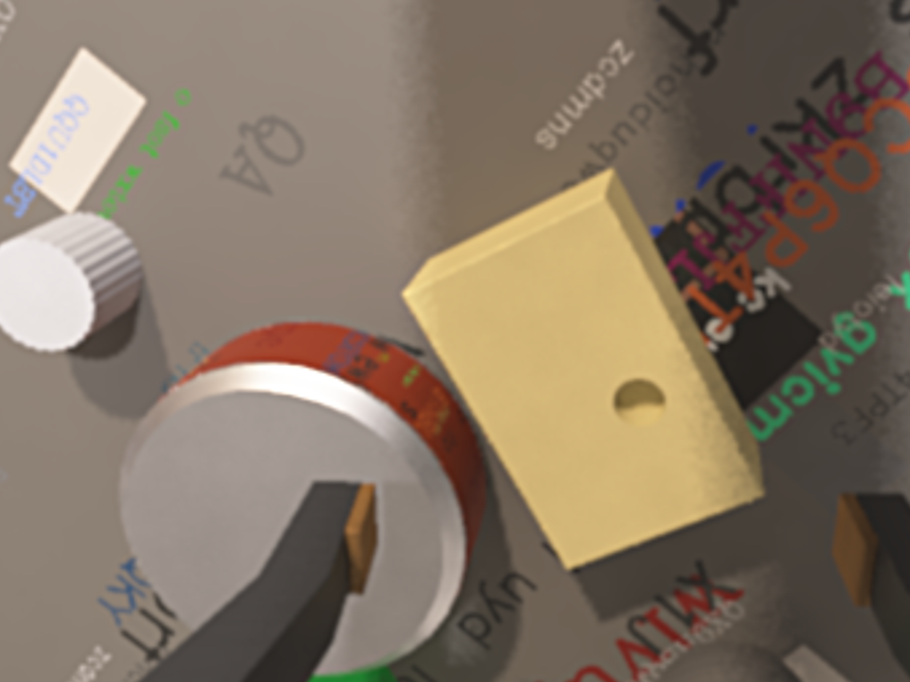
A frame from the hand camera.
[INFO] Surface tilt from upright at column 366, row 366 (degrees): 0°
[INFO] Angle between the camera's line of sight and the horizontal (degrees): 64°
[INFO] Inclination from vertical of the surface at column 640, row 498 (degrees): 90°
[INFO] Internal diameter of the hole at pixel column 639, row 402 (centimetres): 1 centimeter
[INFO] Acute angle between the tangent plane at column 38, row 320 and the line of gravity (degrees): 90°
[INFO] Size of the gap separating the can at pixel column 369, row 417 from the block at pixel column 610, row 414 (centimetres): 1 centimeter
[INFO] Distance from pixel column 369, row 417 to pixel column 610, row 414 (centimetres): 5 centimeters
